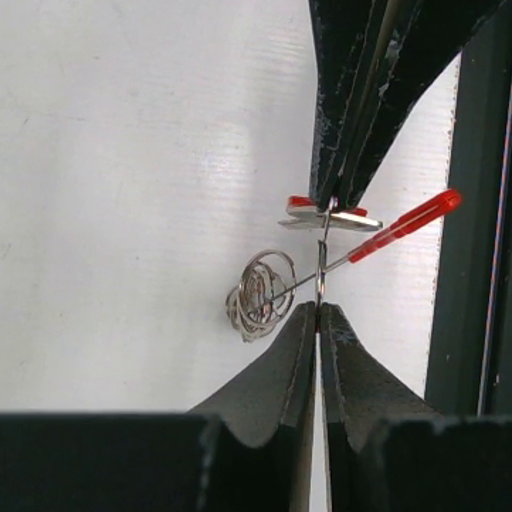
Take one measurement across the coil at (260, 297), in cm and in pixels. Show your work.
Actual size ≈ 4.7 cm
Endpoints: (239, 333), (287, 255)
Size in the image = √((287 - 239)² + (333 - 255)²) = 92 px
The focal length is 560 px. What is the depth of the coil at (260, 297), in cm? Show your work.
Depth = focal length · actual size / size in the image = 560 · 4.7 / 92 = 28.6 cm
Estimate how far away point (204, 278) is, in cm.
29.2
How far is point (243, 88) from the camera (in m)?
0.296
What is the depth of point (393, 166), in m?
0.302
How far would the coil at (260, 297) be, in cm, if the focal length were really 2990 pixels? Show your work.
Depth = focal length · actual size / size in the image = 2990 · 4.7 / 92 = 152.8 cm
